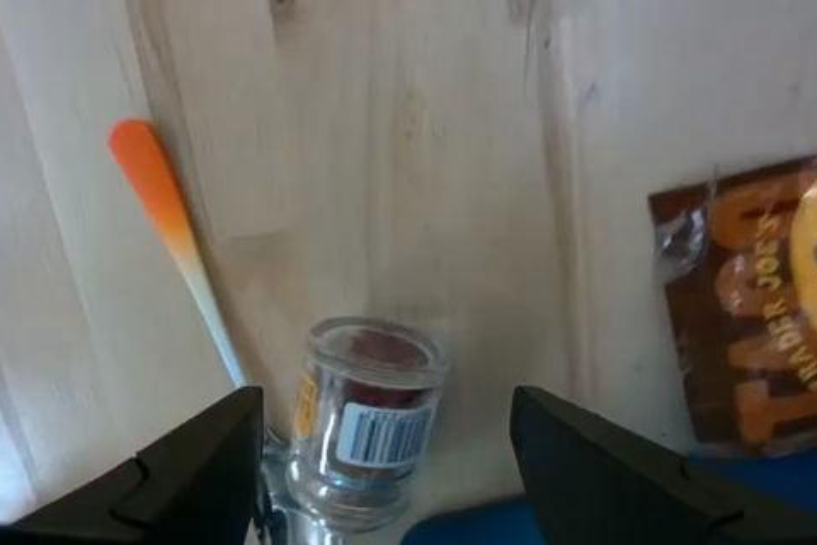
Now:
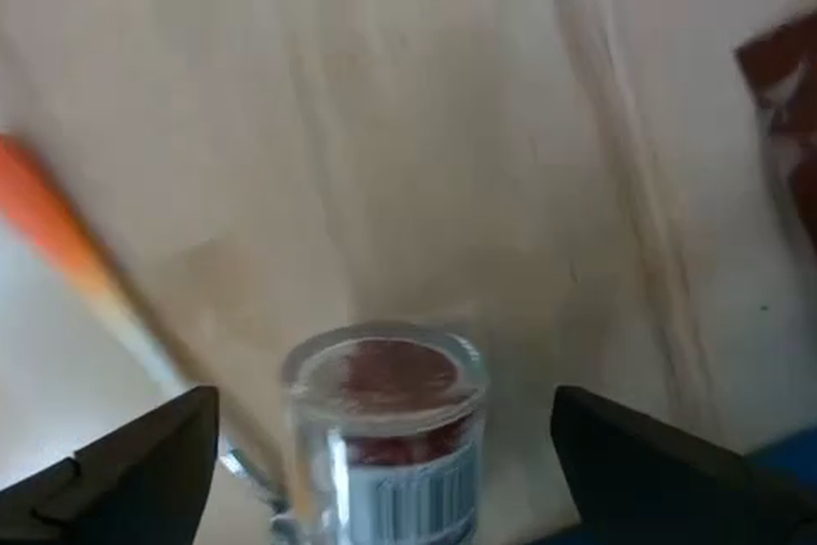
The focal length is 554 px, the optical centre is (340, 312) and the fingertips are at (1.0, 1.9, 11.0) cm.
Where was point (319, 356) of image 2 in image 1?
[335, 331]
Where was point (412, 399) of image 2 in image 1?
[395, 367]
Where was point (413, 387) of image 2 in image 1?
[397, 361]
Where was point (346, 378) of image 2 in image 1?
[351, 348]
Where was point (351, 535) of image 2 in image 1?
[332, 453]
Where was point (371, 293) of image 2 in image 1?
[380, 297]
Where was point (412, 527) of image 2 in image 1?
[377, 453]
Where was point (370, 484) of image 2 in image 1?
[357, 415]
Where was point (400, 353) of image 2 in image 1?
[391, 341]
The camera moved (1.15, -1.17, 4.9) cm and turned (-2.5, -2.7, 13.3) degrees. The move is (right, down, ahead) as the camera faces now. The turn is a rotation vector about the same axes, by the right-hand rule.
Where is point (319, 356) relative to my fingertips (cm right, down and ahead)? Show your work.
Same point in image 1: (335, 331)
Lens distortion: small
Without the rotation = (335, 331) rotated by (2.5, 2.7, -13.3) degrees = (363, 305)
Shift in y = 305 - 356 = -51 px
Pixels from centre = 305 - 312 = -7 px
Depth = (focal length · move down - pixels from centre · move ahead) / shift = (554 · (-1.17) - (-7) · 4.9) / (-51) = (-648.18 - (-34.3)) / (-51) = -613.88 / (-51) = 12.0 cm
Right of the camera = (x - centre x) · depth / focal length = (319 - 340) · 12.0 / 554 = -0.5 cm
Down from the camera = (y - centre y) · depth / focal length = (356 - 312) · 12.0 / 554 = 1.0 cm
Offset = (right, down, depth) - fingertips = (-0.5, 1.0, 12.0) - (1.0, 1.9, 11.0) = (-1.5, -0.9, 1.0) cm
Would closing now pinch that exact spot? maybe
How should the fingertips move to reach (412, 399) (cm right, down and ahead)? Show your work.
Same point in image 1: (395, 367)
Lens distortion: small
Without the rotation = (395, 367) rotated by (2.5, 2.7, -13.3) degrees = (430, 326)
Shift in y = 326 - 399 = -73 px
Pixels from centre = 326 - 312 = 14 px
Depth = (focal length · move down - pixels from centre · move ahead) / shift = (554 · (-1.17) - 14 · 4.9) / (-73) = (-648.18 - 68.6) / (-73) = -716.78 / (-73) = 9.8 cm
Right of the camera = (x - centre x) · depth / focal length = (412 - 340) · 9.8 / 554 = 1.3 cm
Down from the camera = (y - centre y) · depth / focal length = (399 - 312) · 9.8 / 554 = 1.5 cm
Offset = (right, down, depth) - fingertips = (1.3, 1.5, 9.8) - (1.0, 1.9, 11.0) = (0.3, -0.4, -1.2) cm
Would closing now pinch that exact spot? yes
